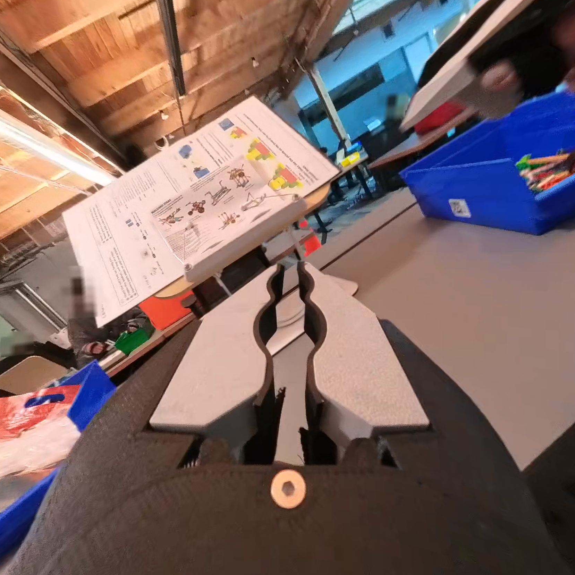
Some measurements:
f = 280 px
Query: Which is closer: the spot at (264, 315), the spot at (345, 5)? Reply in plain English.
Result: The spot at (264, 315) is the nearer one.
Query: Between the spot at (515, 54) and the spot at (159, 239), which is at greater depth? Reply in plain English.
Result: Probably the spot at (159, 239).
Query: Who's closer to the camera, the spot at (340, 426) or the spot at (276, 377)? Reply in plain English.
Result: The spot at (340, 426).
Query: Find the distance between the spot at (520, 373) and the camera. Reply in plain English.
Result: 20.8 cm, roughly.
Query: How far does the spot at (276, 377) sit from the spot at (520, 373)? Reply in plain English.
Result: Approximately 26.1 cm.
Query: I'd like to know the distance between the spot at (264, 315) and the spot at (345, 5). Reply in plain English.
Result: About 702.7 cm apart.
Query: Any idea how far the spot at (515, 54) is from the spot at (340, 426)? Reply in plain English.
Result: Roughly 24.3 cm in a straight line.
